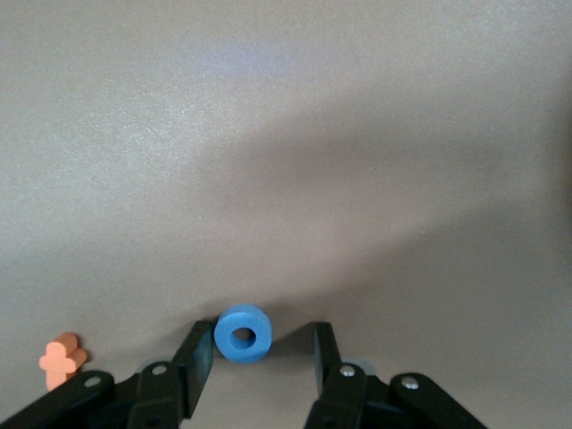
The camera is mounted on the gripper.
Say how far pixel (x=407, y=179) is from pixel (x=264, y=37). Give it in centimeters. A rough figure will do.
About 8 cm.
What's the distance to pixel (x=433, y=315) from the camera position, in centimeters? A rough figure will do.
About 15 cm.
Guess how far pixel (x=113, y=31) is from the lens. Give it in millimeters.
About 132 mm.
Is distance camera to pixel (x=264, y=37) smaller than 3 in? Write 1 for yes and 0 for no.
0
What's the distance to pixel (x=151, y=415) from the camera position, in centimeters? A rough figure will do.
About 9 cm.
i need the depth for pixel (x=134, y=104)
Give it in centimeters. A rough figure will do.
About 14 cm.
